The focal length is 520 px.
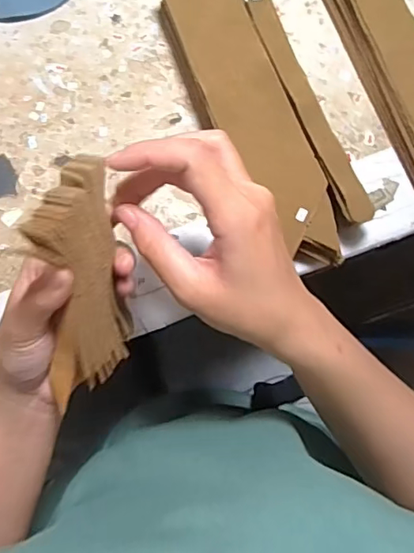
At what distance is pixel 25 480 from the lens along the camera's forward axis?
338 mm

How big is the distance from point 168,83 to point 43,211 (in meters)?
0.22

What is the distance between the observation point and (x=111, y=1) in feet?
1.34

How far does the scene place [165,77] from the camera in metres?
0.40

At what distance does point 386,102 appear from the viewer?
39.1 cm

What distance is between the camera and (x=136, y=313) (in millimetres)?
380

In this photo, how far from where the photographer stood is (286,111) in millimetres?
361

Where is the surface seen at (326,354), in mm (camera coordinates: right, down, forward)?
(62, 37, 294)

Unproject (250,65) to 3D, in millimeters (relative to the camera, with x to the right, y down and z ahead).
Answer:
(33, -154, 361)

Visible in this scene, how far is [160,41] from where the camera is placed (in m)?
0.41

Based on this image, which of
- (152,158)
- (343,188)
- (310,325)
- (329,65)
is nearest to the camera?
(152,158)

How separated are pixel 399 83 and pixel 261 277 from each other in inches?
8.32

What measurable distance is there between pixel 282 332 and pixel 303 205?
11.1 cm

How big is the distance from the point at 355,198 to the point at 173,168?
16.4cm

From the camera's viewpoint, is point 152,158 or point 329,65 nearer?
point 152,158

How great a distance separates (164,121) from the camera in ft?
1.32

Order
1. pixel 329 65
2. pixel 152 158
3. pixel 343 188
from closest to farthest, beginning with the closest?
pixel 152 158
pixel 343 188
pixel 329 65

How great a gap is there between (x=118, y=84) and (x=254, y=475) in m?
0.29

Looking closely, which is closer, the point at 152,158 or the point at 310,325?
the point at 152,158

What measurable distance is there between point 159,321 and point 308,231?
122mm

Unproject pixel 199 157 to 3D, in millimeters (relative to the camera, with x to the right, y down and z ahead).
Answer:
(-3, -55, 235)

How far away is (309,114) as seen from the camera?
36.1 centimetres
